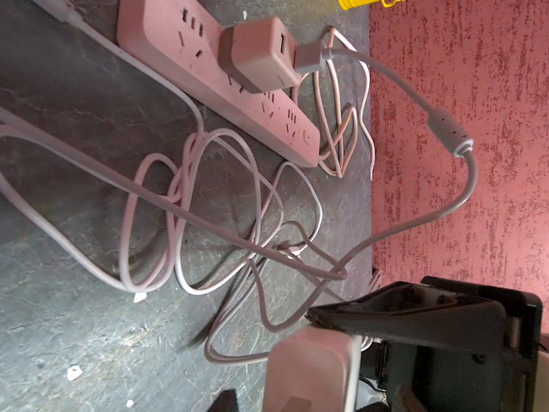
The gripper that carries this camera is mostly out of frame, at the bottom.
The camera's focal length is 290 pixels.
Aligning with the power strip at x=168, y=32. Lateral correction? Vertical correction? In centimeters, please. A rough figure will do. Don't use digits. Left eight centimetres, then up eleven centimetres.
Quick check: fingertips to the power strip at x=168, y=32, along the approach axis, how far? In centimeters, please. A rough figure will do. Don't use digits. Fourteen centimetres.
